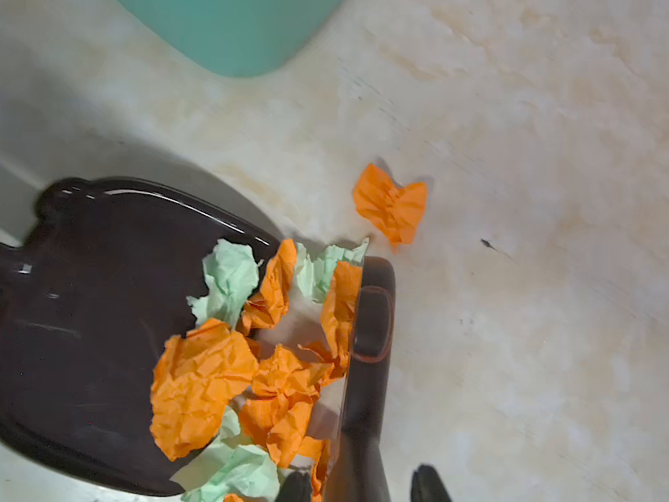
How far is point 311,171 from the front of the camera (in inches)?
12.74

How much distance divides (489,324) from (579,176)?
0.136m

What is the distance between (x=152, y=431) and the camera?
11.12 inches

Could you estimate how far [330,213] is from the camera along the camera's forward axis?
1.055 ft

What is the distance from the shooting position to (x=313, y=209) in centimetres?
32.1

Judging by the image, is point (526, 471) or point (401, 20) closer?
point (526, 471)

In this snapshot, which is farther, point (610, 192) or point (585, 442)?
point (610, 192)

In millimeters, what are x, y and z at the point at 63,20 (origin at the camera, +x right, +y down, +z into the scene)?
(-191, -153, 322)

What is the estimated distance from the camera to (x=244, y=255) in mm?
297

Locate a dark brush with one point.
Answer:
(374, 330)

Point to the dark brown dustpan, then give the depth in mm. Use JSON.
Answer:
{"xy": [77, 330], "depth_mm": 285}

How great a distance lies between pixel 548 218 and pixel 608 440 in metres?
0.162

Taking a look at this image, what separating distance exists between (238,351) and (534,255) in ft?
0.741

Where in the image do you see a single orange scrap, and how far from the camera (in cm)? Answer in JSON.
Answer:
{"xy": [390, 204], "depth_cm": 32.1}

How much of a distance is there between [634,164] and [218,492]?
0.384 meters

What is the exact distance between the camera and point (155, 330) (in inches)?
11.54

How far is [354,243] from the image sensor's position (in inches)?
12.62

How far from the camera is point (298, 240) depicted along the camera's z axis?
12.51 inches

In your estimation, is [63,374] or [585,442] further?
[585,442]

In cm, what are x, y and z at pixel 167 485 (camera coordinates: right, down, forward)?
(-10.4, 13.8, 28.7)
